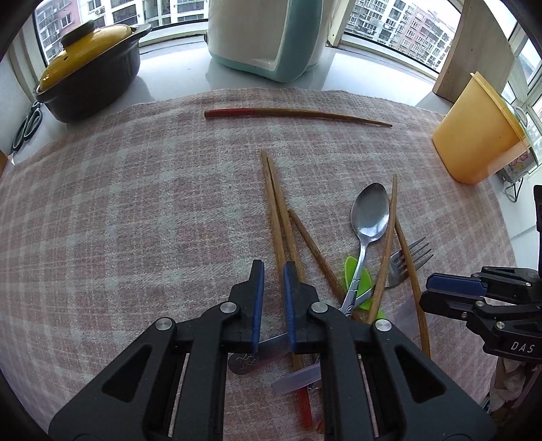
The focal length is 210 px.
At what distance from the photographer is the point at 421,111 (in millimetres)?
270

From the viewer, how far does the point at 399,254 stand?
149 millimetres

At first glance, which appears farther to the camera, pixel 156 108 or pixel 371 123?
pixel 371 123

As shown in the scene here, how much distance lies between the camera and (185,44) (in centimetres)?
25.6

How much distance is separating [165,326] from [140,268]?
0.074 meters

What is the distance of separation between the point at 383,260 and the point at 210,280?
123 millimetres

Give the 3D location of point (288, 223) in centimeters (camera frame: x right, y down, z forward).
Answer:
(1.1, 0.6, 14.4)

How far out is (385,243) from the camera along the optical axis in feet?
0.471

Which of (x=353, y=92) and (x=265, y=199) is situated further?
(x=353, y=92)

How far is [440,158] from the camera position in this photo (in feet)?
0.730

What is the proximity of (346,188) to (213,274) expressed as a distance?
0.124 metres

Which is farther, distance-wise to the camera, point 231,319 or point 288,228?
point 288,228

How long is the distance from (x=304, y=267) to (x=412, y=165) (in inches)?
7.15

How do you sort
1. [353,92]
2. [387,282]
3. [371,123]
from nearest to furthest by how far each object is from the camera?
[387,282] < [371,123] < [353,92]

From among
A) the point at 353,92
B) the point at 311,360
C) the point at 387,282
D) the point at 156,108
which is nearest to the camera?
the point at 311,360

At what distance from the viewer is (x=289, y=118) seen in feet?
0.629

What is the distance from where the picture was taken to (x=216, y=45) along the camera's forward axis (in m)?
0.196

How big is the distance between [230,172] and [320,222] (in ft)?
0.256

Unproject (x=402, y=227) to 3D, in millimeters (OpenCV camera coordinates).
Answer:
(119, 12, 163)

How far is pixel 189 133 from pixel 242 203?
86mm

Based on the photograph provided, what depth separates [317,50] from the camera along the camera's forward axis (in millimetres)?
208

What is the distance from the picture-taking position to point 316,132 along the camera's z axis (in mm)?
189

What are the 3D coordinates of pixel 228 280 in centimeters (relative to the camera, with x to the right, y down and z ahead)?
(-2.8, 4.2, 12.6)
